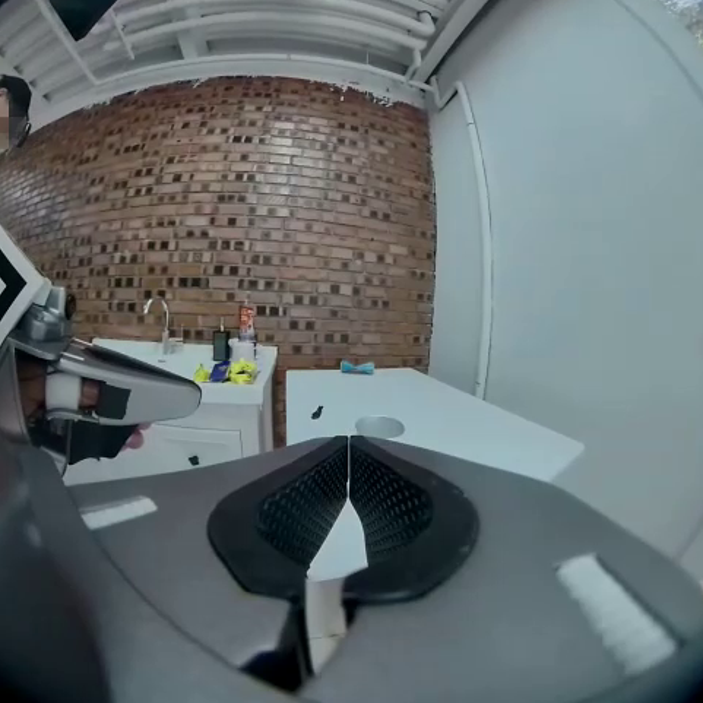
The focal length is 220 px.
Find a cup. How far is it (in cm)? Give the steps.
Location: (380, 426)
Edge pixels: (355, 427), (404, 427)
Size in the image = 404 − 355 = 49 px
True size ≈ 7.4 cm
Depth = focal length × true size / size in the image = 220 × 7.4 / 49 = 33.2 cm
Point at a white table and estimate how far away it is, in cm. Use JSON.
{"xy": [499, 426], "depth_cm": 45.7}
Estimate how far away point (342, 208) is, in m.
1.06
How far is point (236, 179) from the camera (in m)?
0.92
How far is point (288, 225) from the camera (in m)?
1.00
